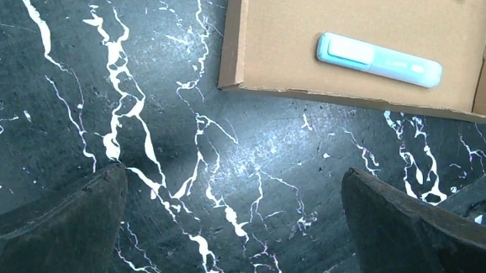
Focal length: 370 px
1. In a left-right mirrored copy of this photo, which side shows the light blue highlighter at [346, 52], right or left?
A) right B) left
B)
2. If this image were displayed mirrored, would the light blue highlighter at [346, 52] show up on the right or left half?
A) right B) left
B)
